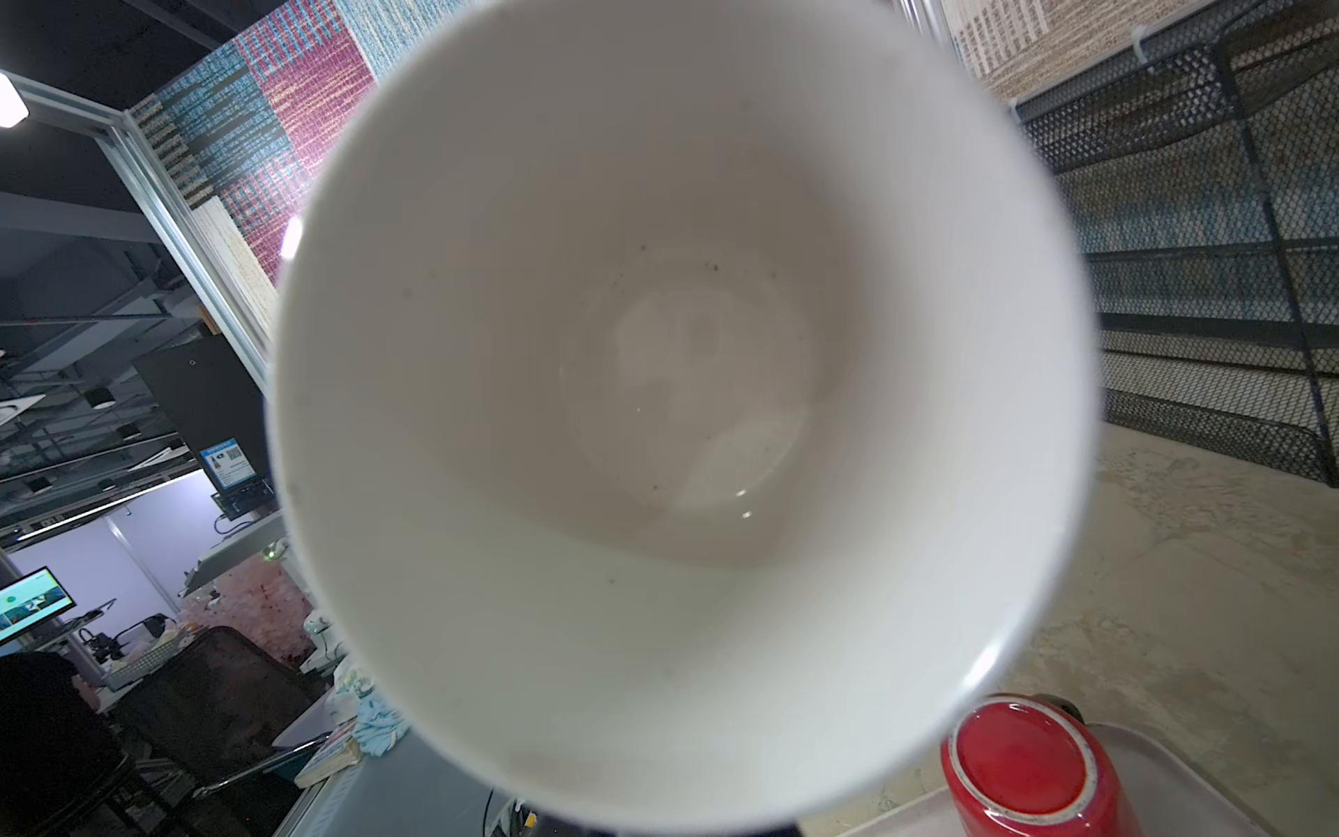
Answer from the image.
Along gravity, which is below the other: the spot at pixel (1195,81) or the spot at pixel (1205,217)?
spot at pixel (1205,217)
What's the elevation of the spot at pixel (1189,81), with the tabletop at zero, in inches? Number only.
14.1
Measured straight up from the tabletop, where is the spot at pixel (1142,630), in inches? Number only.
0.0
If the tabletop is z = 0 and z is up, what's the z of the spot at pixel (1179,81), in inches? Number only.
14.2
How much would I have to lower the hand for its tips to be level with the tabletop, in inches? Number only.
13.1
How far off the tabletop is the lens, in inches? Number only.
15.6
